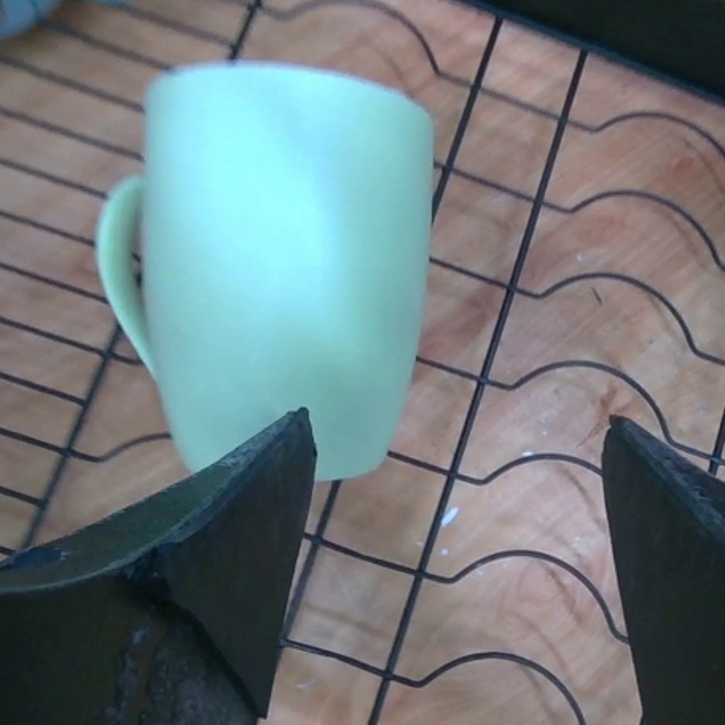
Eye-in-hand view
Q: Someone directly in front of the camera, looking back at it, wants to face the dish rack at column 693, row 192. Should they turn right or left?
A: Left.
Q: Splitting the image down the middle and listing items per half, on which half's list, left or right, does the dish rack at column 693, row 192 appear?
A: Right.
